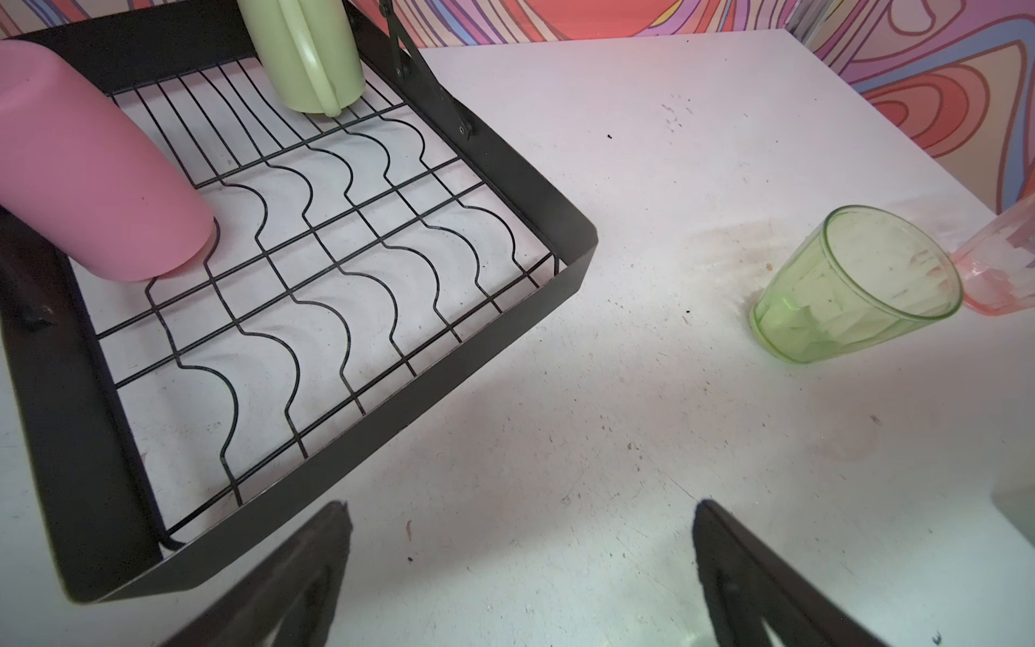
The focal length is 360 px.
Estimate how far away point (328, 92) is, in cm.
29.1
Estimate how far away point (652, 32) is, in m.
0.554
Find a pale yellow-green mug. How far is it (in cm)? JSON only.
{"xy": [299, 32], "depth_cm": 27.0}
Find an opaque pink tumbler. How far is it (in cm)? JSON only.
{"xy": [91, 185], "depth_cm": 19.2}
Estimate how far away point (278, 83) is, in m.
0.310
